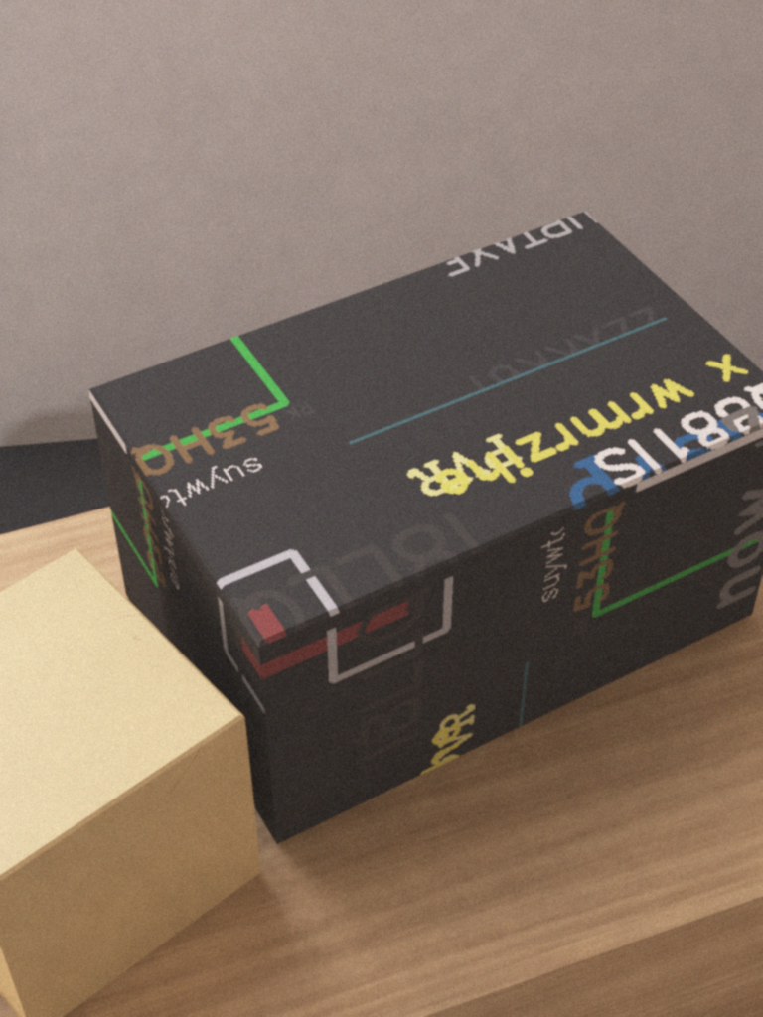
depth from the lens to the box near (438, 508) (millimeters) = 310
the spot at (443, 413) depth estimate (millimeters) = 329
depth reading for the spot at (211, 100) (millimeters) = 730
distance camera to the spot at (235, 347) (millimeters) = 343
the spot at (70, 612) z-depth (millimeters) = 308
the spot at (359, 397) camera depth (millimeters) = 332
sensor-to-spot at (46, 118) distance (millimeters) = 726
